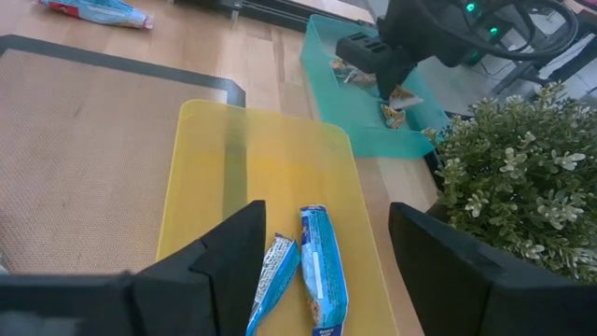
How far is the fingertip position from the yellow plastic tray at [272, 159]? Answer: around 279 millimeters
